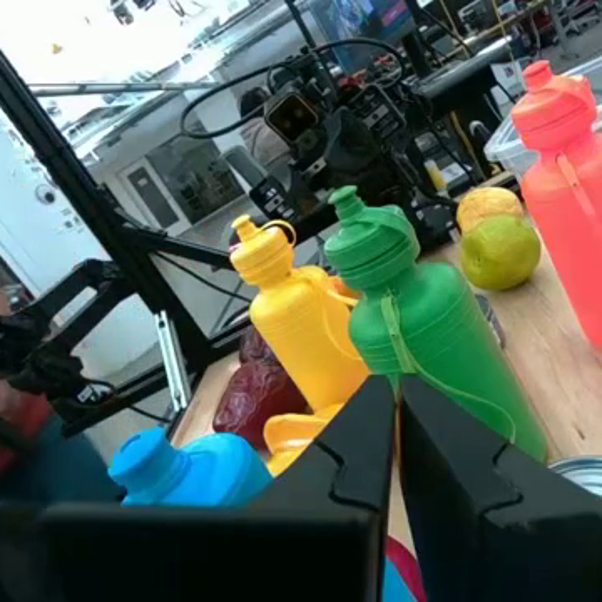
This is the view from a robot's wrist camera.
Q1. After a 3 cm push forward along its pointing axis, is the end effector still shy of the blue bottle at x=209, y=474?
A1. No

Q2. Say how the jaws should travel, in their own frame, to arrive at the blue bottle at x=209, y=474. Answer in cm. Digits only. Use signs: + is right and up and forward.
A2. -4.4, -3.4, 1.8

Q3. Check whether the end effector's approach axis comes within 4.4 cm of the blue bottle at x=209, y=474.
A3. No

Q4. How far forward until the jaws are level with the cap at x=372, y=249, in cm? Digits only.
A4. 16.8

